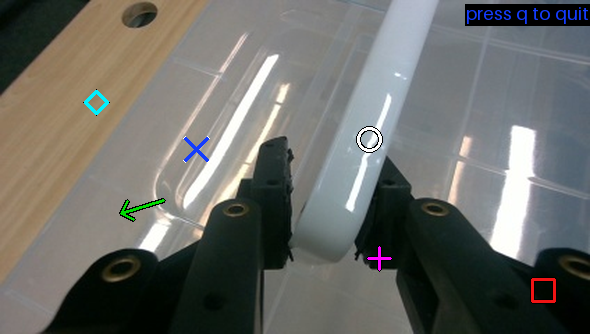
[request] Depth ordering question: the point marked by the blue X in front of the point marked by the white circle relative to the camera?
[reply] No
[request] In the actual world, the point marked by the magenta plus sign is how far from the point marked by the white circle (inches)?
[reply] 1.3 inches
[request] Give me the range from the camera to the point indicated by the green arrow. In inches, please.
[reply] 11.8 inches
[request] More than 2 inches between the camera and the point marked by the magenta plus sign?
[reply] Yes
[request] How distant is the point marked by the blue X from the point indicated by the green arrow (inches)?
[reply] 3.8 inches
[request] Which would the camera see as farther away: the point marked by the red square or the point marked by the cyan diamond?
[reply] The point marked by the cyan diamond
